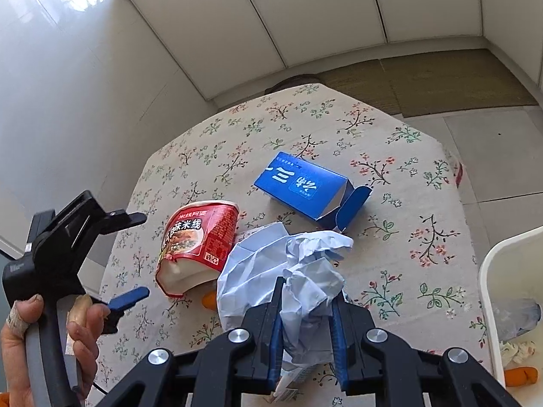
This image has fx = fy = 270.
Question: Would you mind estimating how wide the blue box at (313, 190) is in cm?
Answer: 5.5 cm

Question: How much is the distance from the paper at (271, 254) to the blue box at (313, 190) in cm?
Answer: Straight line: 14.7 cm.

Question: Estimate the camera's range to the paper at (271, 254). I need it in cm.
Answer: Its depth is about 13.5 cm.

